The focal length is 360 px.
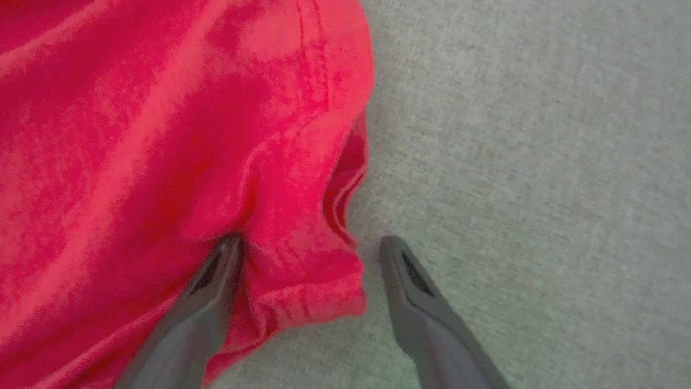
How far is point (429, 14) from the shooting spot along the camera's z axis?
138mm

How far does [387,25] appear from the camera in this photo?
135 mm

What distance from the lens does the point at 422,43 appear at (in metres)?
0.134

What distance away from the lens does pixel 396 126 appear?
0.123m
